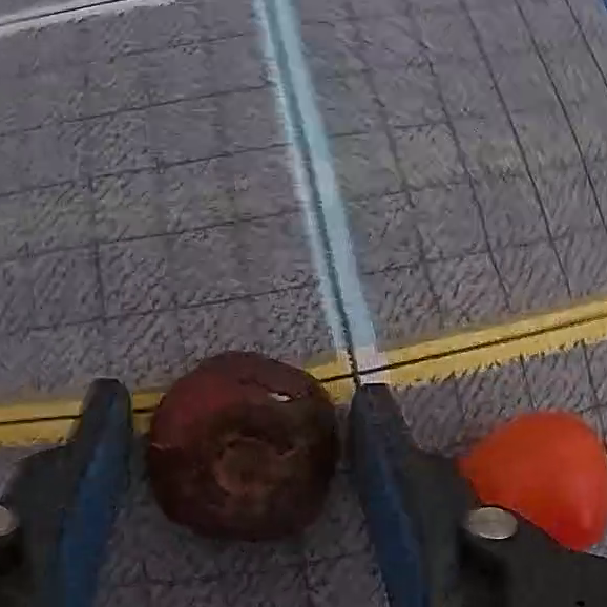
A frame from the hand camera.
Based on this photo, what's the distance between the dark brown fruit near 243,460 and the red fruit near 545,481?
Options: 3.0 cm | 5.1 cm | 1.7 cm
5.1 cm
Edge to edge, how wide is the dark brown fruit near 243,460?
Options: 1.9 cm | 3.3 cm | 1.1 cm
3.3 cm
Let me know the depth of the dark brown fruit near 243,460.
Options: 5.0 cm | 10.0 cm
10.0 cm
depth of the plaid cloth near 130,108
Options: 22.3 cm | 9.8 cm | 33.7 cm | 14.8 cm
14.8 cm
